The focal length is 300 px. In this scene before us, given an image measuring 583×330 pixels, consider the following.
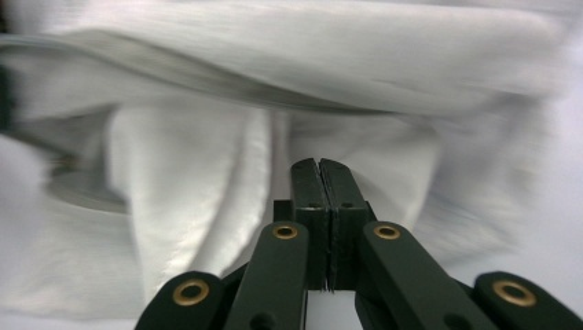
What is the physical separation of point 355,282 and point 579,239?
0.401ft

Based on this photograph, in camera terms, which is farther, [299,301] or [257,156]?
[257,156]

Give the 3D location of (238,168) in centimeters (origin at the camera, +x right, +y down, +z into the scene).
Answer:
(-2.1, 0.2, 12.1)

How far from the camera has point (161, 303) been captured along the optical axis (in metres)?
0.051

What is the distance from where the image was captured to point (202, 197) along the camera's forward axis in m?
0.118

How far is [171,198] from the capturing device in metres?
0.115

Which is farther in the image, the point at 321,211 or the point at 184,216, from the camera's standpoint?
the point at 184,216

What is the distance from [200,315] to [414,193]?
0.345 ft

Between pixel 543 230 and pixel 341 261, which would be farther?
pixel 543 230

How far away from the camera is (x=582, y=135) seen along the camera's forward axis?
6.54 inches

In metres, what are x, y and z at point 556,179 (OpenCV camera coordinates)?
(0.131, 0.007, 0.146)

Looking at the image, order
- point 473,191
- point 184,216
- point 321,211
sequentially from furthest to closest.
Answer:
point 473,191
point 184,216
point 321,211

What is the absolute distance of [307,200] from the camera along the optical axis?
0.079m

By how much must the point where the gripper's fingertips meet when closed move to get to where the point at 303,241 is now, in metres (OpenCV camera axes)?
(-0.006, 0.010, -0.047)

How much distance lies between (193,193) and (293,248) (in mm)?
67

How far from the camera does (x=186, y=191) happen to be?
11.6cm

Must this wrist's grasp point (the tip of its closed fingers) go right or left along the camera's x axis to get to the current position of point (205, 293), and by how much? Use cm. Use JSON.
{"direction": "left", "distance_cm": 2.4}

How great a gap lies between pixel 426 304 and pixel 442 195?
110 millimetres

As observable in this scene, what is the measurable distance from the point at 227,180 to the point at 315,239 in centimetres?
5.5

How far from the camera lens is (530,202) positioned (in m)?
0.131

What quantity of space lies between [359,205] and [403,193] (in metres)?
0.060

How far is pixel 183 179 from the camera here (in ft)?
0.380

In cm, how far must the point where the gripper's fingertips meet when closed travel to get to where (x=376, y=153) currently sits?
4.0

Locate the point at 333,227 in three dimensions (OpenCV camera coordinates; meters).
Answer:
(0.011, 0.016, 0.076)

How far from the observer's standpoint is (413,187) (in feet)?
0.423

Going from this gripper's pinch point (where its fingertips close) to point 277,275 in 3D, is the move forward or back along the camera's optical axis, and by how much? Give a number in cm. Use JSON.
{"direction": "back", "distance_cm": 5.7}

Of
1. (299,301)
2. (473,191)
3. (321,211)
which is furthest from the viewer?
(473,191)
